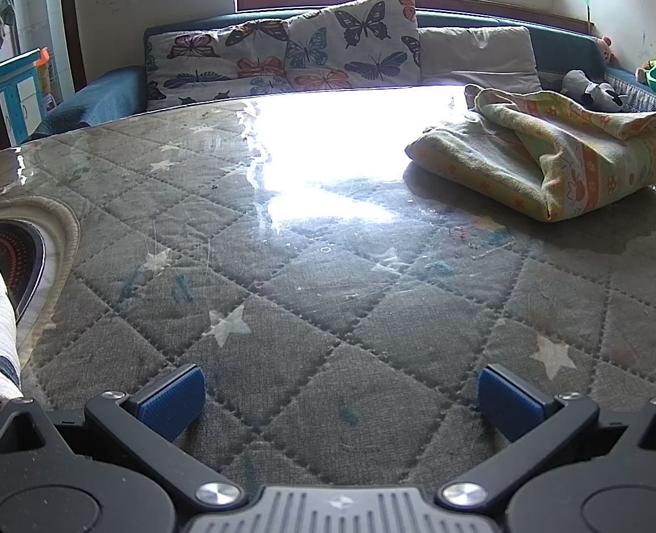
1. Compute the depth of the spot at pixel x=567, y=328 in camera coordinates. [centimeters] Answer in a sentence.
The distance from the camera to the spot at pixel x=567, y=328 is 18.2 cm.
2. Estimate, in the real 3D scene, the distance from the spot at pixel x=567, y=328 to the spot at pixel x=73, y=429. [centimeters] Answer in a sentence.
The spot at pixel x=567, y=328 and the spot at pixel x=73, y=429 are 20.2 cm apart.
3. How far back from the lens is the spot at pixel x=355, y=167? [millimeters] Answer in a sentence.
The spot at pixel x=355, y=167 lies at roughly 326 mm from the camera.
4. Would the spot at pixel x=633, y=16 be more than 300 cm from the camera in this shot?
no
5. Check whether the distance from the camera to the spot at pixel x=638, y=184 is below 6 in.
no
